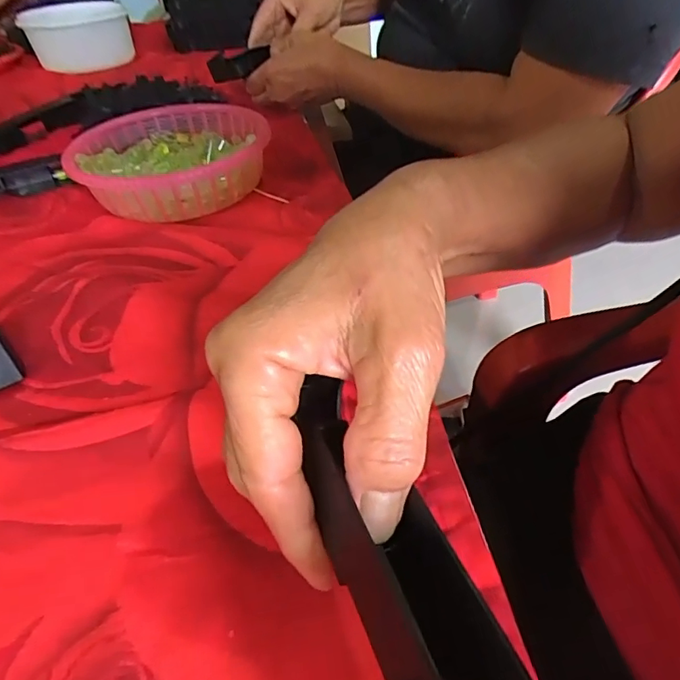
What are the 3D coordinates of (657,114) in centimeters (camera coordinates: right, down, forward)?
(17.8, -12.6, 27.5)

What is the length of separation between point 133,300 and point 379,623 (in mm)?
278

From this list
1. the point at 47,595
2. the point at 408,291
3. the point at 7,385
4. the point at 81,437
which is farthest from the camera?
the point at 7,385

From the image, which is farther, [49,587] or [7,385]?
[7,385]

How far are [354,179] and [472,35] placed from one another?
21.3 centimetres

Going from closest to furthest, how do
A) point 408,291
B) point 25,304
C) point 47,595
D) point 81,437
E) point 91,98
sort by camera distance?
point 408,291 → point 47,595 → point 81,437 → point 25,304 → point 91,98

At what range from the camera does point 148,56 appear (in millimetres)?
822

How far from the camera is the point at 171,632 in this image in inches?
7.68

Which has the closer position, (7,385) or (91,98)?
(7,385)

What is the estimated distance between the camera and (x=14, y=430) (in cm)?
28.0

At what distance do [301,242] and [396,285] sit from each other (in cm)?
24.9

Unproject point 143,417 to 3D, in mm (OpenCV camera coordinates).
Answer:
(-101, 40, 273)

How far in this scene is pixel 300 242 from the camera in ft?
1.300

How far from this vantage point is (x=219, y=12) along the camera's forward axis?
87.3cm

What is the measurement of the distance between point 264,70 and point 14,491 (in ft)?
1.655

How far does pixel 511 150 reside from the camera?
0.250 meters

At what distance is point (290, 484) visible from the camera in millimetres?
165

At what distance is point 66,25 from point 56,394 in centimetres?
70.2

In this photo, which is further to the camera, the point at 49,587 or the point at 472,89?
the point at 472,89

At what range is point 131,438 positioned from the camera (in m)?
0.266

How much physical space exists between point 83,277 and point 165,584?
9.84 inches

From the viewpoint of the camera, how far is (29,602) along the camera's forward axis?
0.211 m

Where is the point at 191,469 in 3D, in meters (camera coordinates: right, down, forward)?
(-0.071, 0.063, 0.252)
